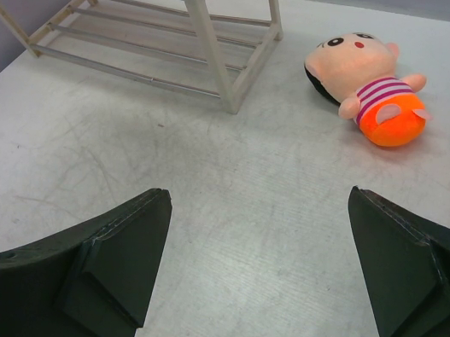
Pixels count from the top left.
Q: Along the approach direction, how far must the gripper still advance to reach the toy at 351,68?
A: 259 millimeters
